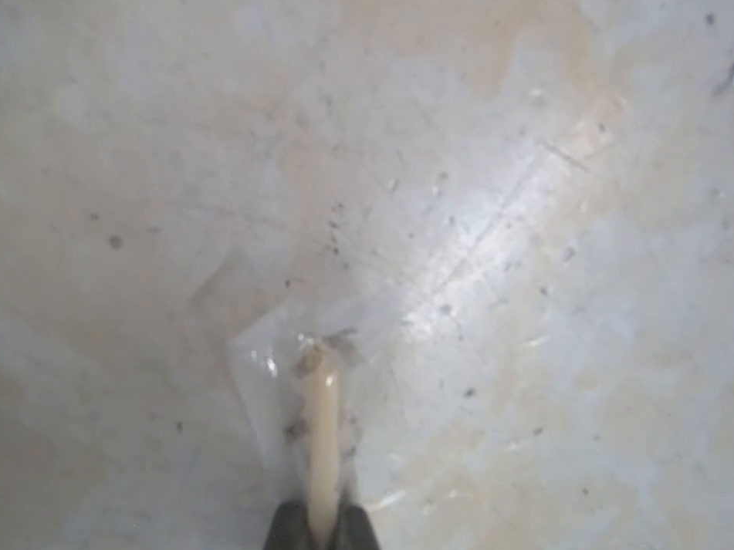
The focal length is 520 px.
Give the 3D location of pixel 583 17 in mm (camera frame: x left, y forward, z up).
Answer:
(-30, 74, 34)

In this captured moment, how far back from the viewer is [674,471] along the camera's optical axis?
0.112 m

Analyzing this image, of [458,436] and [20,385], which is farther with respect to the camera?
[458,436]

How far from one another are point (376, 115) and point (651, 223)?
49mm

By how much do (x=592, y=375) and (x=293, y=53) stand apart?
72 millimetres

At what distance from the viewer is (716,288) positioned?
9.8cm

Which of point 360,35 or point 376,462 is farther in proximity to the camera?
point 376,462

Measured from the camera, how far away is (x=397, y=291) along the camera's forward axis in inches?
3.27

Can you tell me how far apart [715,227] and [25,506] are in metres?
0.120

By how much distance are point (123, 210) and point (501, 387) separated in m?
0.067

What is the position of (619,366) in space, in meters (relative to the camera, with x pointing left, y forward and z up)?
(-0.043, 0.099, -0.014)

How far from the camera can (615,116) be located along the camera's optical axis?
0.266ft

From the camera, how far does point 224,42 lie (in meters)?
0.064

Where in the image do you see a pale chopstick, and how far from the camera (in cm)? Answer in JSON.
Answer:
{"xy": [325, 420], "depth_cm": 8.7}

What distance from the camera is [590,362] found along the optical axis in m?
0.097

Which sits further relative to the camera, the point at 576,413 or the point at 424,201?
the point at 576,413

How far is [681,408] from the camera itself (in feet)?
0.348

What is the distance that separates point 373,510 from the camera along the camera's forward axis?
0.320 ft
